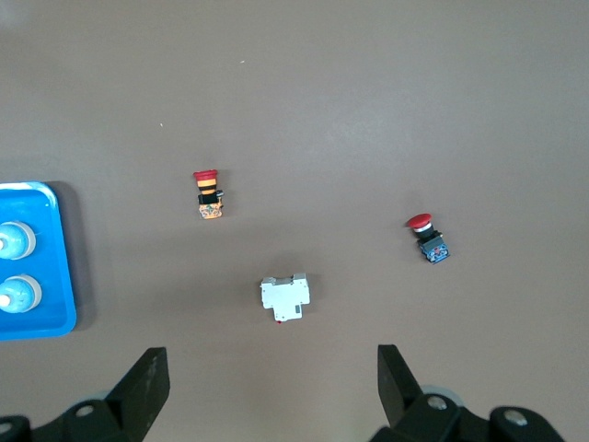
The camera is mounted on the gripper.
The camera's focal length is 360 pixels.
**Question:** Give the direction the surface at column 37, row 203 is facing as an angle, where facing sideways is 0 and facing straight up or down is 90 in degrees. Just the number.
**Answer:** 89

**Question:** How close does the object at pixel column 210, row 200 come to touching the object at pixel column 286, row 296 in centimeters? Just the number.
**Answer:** 12.5

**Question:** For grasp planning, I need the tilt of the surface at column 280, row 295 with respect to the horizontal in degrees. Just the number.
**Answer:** 1

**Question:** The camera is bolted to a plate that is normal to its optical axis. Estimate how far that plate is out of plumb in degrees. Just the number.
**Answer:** 82

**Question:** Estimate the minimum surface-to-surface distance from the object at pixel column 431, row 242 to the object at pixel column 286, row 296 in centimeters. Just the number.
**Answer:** 18.7

